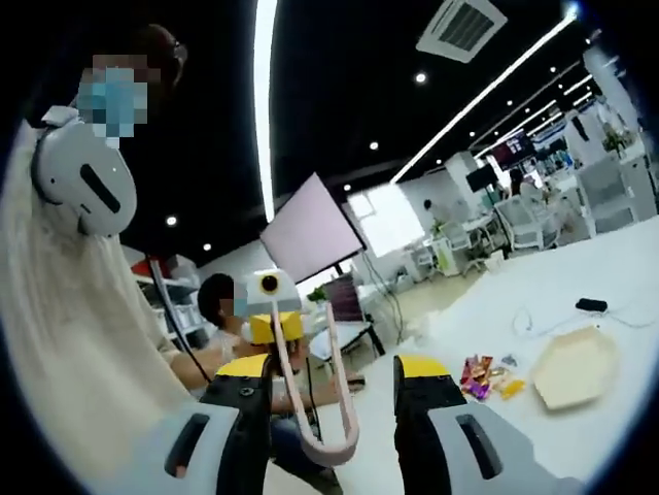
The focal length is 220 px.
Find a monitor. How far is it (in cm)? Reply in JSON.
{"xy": [310, 236], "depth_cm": 96.1}
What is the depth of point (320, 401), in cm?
60.6
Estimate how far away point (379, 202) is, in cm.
548.2
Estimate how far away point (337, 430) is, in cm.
44.7
